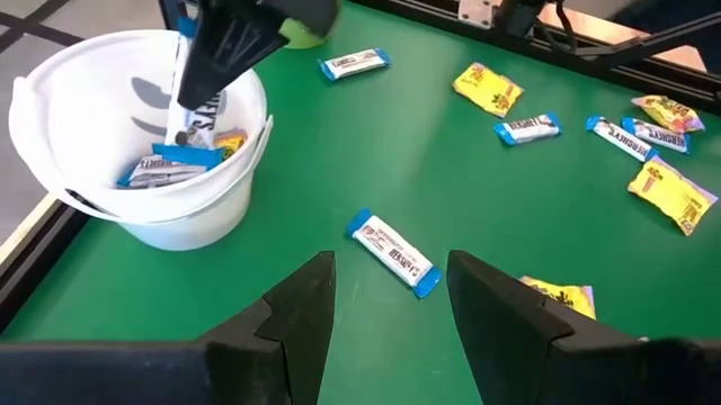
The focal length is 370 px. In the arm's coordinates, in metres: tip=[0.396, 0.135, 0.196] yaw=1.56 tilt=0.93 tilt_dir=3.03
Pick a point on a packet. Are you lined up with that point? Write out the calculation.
Packet: at (198, 110)
Where the gripper would land if lowered vertically: (341, 373)
Offset right in the picture ≈ -0.108 m
Offset up in the picture ≈ 0.138 m
Picture right, in the arm's axes = (cos(yaw), sin(yaw)) = (cos(1.56), sin(1.56)) = (0.011, 1.000)
Picture up, in the arm's axes = (-sin(yaw), cos(yaw)) = (-1.000, 0.011)
Move = offset right * picture right + offset up * picture up = -0.108 * (0.011, 1.000) + 0.138 * (-1.000, 0.011) = (-0.139, -0.106) m
New position = tip + move = (0.396, 0.135) + (-0.139, -0.106) = (0.257, 0.029) m
Distance to move = sqrt((-0.139)^2 + (-0.106)^2) = 0.175 m
Lined up (within 0.02 m)? 0.175 >= 0.02, so no
